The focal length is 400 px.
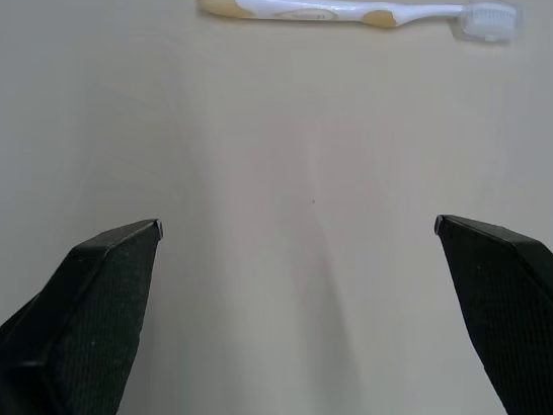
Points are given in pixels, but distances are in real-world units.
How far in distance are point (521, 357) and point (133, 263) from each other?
0.076 m

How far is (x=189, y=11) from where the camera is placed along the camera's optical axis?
0.240 metres

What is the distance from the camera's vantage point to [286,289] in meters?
0.167

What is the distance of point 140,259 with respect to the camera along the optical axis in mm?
89

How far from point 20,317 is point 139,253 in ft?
0.097

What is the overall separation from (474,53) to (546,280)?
0.220 m

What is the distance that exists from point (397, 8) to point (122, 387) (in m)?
0.234

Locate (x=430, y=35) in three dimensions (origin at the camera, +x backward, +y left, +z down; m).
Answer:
(-0.243, -0.096, -0.107)

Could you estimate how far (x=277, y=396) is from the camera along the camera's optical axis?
14.9 centimetres

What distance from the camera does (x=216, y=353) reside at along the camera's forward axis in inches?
6.03

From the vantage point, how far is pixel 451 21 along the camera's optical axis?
248mm

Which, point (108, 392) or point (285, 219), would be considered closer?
point (108, 392)

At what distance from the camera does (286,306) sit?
164mm

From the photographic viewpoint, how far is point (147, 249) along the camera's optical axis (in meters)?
0.094

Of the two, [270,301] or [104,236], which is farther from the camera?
[270,301]

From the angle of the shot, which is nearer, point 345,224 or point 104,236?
point 104,236

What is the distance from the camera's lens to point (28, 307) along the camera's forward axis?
0.205ft

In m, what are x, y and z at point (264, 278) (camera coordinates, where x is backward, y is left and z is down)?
(-0.169, 0.005, 0.030)

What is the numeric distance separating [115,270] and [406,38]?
231 millimetres

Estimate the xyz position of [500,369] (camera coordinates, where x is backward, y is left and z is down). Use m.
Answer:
(-0.074, -0.042, 0.030)

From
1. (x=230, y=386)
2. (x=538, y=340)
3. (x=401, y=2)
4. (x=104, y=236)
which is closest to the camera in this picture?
(x=538, y=340)

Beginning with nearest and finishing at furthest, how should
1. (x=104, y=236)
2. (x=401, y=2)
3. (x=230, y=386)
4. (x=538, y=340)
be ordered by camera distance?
(x=538, y=340) → (x=104, y=236) → (x=230, y=386) → (x=401, y=2)
